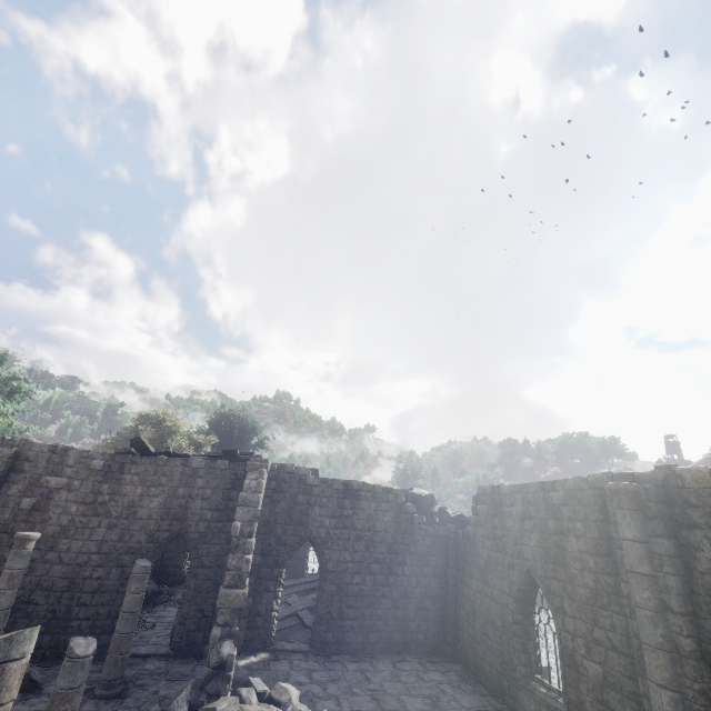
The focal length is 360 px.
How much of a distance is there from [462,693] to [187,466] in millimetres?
13278

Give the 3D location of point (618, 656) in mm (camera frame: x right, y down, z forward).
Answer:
(6403, 7324, 8664)

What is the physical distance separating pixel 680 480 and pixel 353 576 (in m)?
12.4

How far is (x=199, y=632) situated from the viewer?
1337 cm

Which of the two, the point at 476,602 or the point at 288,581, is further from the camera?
the point at 288,581

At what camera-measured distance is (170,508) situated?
48.0 feet

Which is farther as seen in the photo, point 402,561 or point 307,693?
point 402,561

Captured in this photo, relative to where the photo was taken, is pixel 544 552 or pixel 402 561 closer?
pixel 544 552

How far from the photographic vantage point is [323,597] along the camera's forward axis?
48.5 feet

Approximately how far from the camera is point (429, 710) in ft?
36.1

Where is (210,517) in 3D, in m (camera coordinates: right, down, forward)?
(-6.05, 6.75, 14.84)

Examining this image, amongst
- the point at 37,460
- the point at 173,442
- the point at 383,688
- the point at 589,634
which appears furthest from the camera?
the point at 173,442

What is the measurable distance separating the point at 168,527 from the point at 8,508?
5.67 meters

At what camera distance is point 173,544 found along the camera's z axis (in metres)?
22.1

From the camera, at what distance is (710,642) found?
7.03 metres

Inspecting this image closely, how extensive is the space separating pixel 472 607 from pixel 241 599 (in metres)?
9.77

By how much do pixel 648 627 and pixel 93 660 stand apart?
16.7 metres

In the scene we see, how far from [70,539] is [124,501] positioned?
2.04 meters

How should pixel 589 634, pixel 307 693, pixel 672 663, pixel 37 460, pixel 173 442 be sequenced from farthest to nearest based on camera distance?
pixel 173 442 → pixel 37 460 → pixel 307 693 → pixel 589 634 → pixel 672 663

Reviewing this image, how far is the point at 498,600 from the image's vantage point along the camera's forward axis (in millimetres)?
13016

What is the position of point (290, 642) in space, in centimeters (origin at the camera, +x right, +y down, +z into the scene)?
(-272, 1204, 1490)

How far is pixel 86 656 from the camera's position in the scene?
780 centimetres

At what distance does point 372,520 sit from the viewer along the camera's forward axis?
1631 centimetres
